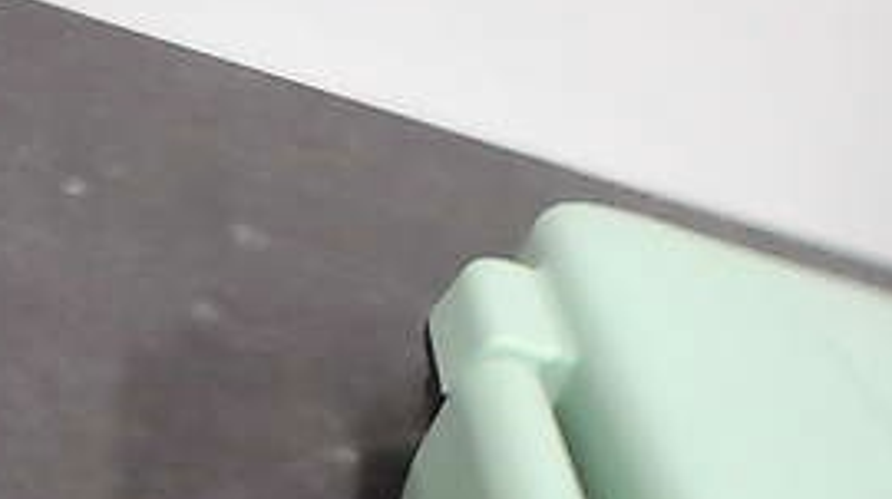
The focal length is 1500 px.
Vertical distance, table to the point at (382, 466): 0.0 cm
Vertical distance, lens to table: 20.9 cm
